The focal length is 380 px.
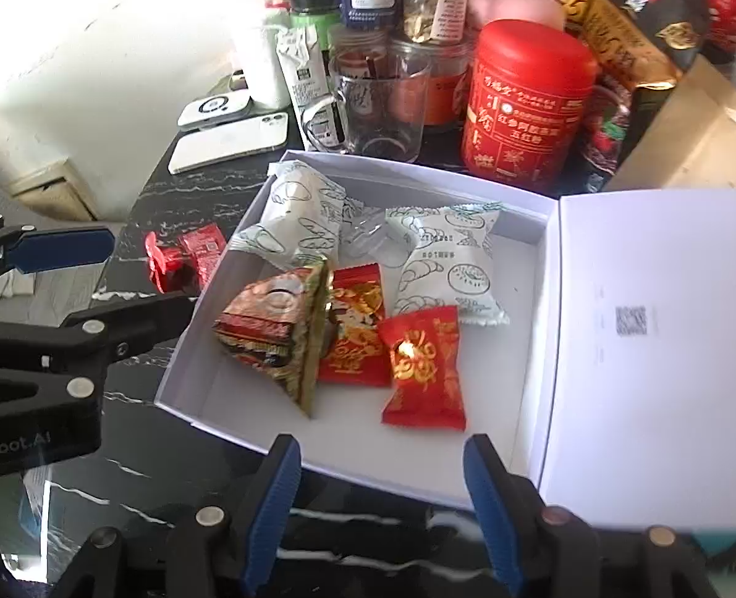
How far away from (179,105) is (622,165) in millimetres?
663

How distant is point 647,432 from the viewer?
14.0 centimetres

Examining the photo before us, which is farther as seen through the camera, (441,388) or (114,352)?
(441,388)

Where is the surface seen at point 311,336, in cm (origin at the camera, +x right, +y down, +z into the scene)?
(-3.5, 2.2, 22.8)

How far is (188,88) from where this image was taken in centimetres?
52.4

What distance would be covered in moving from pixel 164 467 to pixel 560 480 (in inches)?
10.22

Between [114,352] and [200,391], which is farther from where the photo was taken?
[200,391]

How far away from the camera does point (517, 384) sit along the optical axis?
0.243 metres

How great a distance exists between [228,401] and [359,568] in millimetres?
145

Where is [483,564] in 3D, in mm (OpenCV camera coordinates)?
(73, 167, 189)

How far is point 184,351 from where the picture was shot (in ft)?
0.712

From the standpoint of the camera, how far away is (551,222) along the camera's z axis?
26.4 cm

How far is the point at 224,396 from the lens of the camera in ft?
0.824

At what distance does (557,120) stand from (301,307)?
0.804 ft

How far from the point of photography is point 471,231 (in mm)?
253

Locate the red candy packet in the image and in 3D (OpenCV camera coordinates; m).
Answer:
(424,364), at (0.033, 0.039, 0.221)

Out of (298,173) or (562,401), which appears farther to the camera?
(298,173)

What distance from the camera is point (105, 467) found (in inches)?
8.93
